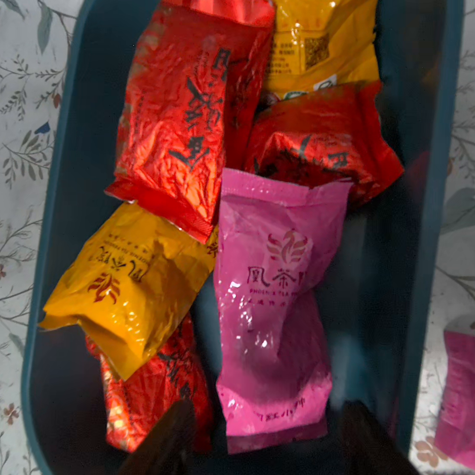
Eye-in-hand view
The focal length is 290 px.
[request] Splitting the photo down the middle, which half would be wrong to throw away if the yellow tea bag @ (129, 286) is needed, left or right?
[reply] left
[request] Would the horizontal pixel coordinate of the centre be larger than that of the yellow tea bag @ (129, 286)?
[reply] yes
